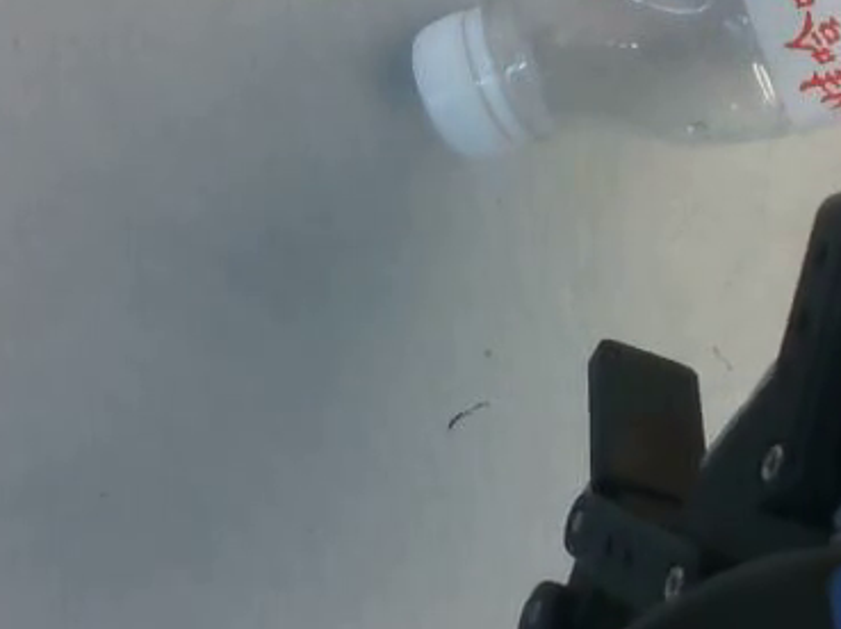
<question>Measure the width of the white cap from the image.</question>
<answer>around 19 mm</answer>
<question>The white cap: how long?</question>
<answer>around 31 mm</answer>
